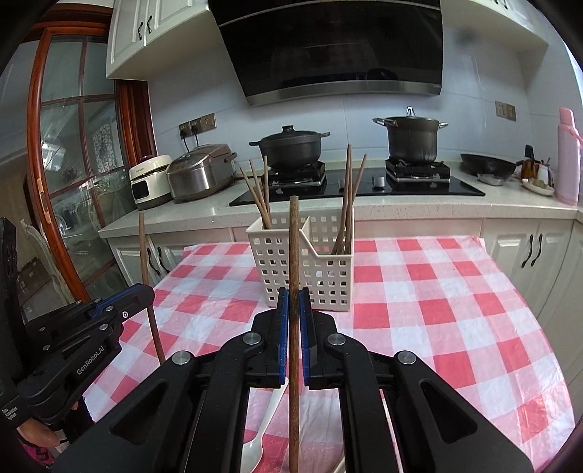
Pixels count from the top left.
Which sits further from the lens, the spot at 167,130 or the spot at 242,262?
the spot at 167,130

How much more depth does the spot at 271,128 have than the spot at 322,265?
approximately 0.722 m

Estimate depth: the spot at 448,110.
approximately 0.782 m

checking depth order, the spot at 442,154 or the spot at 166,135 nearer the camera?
the spot at 442,154

